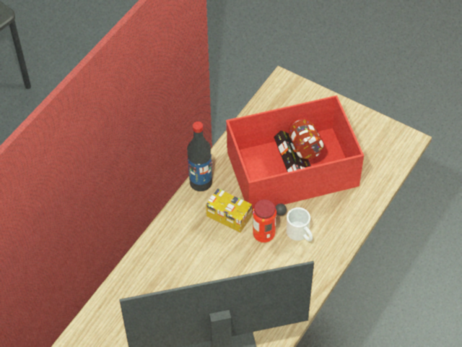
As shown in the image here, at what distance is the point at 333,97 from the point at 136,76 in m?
0.665

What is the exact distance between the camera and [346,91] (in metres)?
4.769

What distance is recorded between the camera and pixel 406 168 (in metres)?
3.538

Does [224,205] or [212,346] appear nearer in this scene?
[212,346]

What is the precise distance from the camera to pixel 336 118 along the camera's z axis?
3563 mm

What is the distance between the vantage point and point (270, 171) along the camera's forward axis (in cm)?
353.3

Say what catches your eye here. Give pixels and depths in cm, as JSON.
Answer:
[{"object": "bottle", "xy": [199, 160], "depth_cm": 335.4}, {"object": "box", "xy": [229, 210], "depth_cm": 336.3}]

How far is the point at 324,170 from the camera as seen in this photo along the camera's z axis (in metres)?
3.367

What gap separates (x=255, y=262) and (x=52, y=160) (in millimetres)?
712

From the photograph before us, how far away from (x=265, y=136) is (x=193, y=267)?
0.535 metres

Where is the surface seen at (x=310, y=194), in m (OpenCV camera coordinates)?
(0.259, 0.067, 3.451)

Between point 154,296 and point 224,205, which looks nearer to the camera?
point 154,296

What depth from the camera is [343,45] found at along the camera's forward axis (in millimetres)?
4931

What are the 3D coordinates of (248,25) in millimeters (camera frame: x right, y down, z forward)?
(83, -696, 5012)

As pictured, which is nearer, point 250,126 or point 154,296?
point 154,296

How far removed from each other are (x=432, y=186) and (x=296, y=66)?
0.864 m

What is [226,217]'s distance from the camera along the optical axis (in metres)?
3.373

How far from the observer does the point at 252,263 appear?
3330 millimetres
